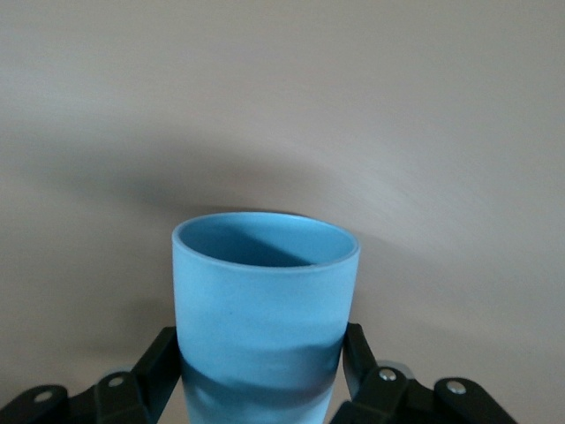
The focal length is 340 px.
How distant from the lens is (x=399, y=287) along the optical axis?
0.18 meters

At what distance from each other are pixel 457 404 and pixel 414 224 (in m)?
0.10

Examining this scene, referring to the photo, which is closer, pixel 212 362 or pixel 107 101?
pixel 212 362

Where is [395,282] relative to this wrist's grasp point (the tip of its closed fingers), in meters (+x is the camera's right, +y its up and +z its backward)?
(0.069, 0.024, -0.015)

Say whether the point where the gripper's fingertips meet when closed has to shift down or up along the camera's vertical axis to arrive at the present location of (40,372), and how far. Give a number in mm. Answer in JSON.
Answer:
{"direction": "down", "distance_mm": 26}

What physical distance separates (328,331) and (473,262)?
9.8 centimetres

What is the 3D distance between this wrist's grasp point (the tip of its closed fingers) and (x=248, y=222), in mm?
56

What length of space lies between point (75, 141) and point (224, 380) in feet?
0.45

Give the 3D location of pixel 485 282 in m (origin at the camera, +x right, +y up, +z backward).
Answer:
(0.106, -0.036, -0.179)

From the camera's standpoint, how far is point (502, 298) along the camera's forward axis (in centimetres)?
18.0

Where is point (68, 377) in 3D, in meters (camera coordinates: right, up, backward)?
(-0.117, -0.089, -0.184)

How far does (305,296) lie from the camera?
4.60 inches

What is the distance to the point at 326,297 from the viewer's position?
122mm

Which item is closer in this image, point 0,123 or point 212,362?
point 212,362

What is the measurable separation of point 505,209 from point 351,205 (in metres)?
0.08

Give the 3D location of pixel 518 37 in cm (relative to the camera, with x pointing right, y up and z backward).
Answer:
(11.5, 8.6, -16.6)

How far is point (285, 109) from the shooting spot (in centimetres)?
17.1

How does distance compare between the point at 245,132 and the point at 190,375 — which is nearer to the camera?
the point at 190,375

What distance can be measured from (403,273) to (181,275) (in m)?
0.11

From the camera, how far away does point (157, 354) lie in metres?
0.13

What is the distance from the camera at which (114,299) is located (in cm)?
18.0

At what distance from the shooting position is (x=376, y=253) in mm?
177

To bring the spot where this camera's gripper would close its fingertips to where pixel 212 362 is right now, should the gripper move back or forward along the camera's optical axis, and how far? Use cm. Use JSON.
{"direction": "back", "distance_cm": 4.0}

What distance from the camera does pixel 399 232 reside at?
0.18 m

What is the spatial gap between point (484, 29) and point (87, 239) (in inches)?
8.90
